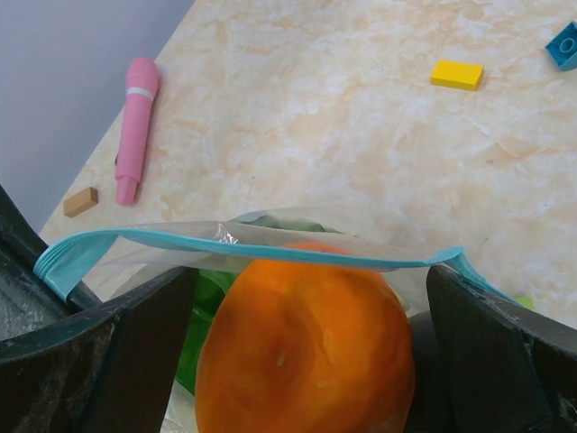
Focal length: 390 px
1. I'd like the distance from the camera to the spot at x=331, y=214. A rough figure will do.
approx. 0.42 meters
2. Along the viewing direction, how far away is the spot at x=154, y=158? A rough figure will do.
approx. 0.57 meters
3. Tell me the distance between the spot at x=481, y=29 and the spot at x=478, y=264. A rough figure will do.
approx. 0.28 meters
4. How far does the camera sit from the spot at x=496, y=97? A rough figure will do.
approx. 0.39 meters
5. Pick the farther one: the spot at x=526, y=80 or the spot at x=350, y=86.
the spot at x=350, y=86
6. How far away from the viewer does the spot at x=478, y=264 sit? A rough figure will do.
approx. 0.33 meters
